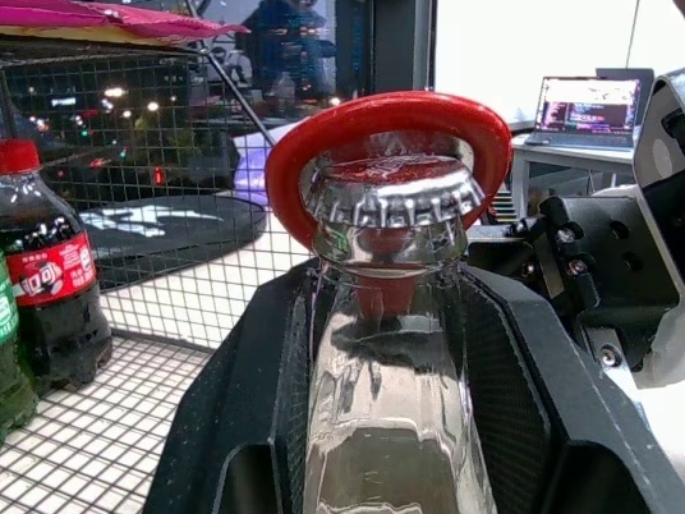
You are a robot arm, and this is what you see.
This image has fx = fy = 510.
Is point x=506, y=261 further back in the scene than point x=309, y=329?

yes

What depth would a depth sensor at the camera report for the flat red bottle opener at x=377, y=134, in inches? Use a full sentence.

The flat red bottle opener at x=377, y=134 has a depth from the camera of 3.3 inches.

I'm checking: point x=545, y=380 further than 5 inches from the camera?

no

